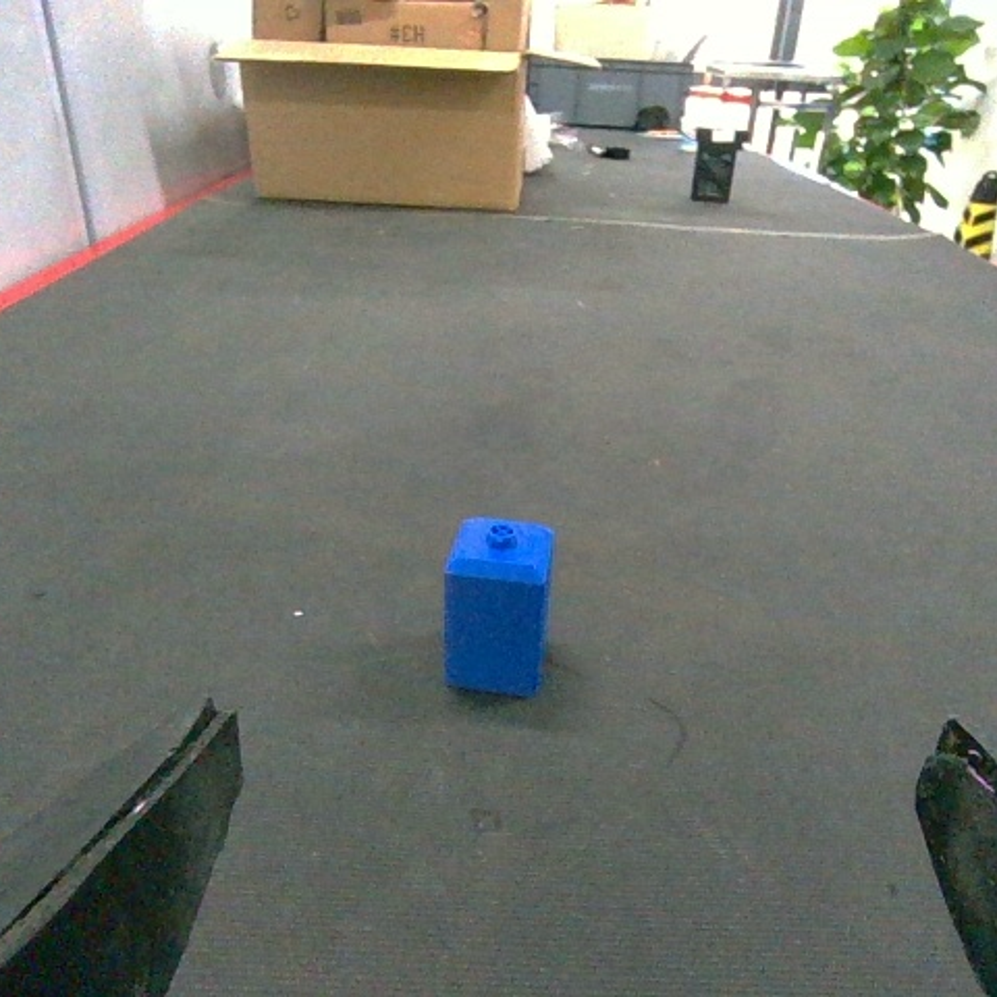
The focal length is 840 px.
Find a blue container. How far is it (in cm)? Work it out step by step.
Position in the image: (497, 570)
Edges: (487, 691), (503, 519)
Size in the image = √((503 − 487)² + (691 − 519)²) = 173 px
True size ≈ 8.3 cm
Depth = focal length × true size / size in the image = 840 × 8.3 / 173 = 40.3 cm
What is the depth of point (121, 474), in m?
0.577
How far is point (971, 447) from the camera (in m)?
0.683
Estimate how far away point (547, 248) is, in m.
1.222
